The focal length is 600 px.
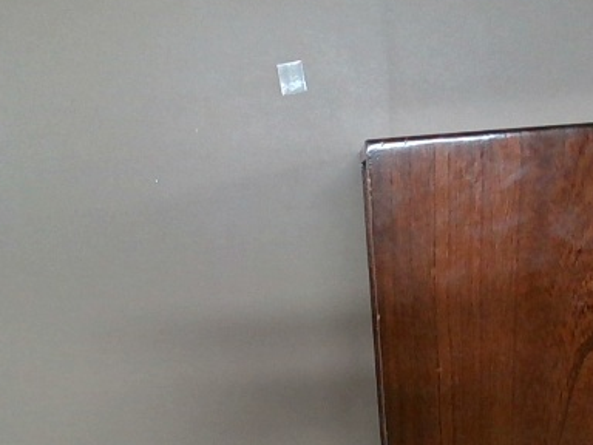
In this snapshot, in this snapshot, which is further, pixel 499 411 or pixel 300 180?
pixel 300 180

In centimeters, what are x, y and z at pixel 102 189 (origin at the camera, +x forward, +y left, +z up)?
(60.4, 19.1, 3.2)

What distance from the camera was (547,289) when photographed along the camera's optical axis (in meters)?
0.37

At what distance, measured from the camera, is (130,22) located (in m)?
0.59

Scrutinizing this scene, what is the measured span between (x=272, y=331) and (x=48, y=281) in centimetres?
23.3

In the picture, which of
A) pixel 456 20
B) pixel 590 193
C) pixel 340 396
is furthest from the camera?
pixel 340 396

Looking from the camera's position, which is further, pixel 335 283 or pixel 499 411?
pixel 335 283

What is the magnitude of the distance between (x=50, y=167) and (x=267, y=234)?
0.739 feet

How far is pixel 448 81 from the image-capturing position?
569 millimetres

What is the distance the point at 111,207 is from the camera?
60.4 cm

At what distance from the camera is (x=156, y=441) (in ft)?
2.03

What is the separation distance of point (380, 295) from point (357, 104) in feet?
0.84

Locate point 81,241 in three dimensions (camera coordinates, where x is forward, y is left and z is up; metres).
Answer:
(0.610, 0.215, -0.020)

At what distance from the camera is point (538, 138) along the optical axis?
0.36m

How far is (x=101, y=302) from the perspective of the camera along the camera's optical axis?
2.011 feet

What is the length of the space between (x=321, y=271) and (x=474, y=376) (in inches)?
9.36

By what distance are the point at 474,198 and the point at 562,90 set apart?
26.2 centimetres

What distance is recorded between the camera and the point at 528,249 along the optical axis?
1.213ft

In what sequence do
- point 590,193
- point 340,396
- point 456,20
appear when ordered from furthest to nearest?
point 340,396, point 456,20, point 590,193

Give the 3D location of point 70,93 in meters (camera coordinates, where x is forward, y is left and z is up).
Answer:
(0.599, 0.219, 0.125)

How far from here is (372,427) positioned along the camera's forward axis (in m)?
0.60

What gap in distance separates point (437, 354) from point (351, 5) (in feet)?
1.14

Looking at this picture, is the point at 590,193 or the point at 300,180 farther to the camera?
the point at 300,180
